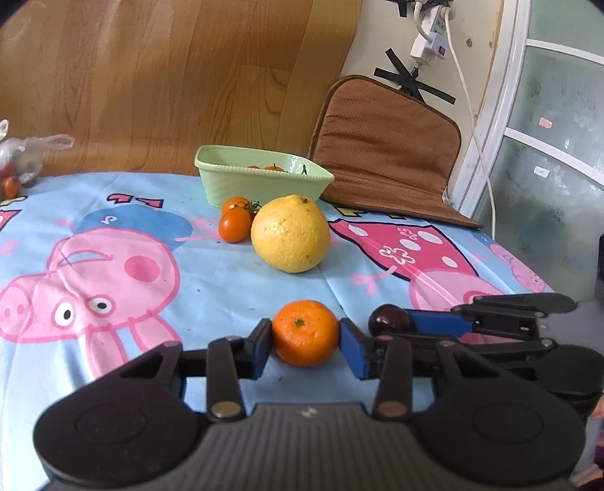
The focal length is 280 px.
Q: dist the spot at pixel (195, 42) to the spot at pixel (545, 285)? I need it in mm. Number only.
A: 703
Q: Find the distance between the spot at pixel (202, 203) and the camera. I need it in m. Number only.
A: 0.312
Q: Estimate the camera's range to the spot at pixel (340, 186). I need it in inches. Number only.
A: 19.1
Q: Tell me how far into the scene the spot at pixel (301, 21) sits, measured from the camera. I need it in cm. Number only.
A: 33.2
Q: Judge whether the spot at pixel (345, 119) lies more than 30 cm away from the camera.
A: Yes.
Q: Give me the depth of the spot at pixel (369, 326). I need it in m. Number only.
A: 0.180
